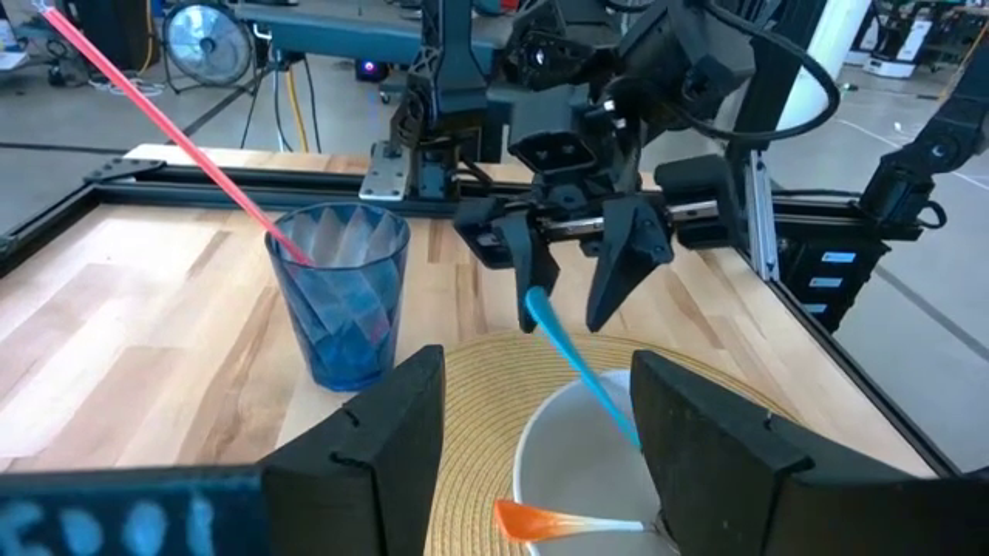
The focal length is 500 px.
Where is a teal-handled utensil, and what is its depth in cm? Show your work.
Location: (536, 300)
Endpoints: (529, 289), (623, 433)
Apparent span = sqrt((623 - 529)**2 + (433 - 289)**2) = 172 px
Actual span ~ 10.4 cm
Depth = focal length * actual span / apparent span = 500 * 10.4 / 172 = 30.2 cm
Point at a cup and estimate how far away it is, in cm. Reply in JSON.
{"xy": [342, 292], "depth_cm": 30.2}
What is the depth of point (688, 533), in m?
0.081
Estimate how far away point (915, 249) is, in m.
2.418
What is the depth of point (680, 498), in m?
0.084
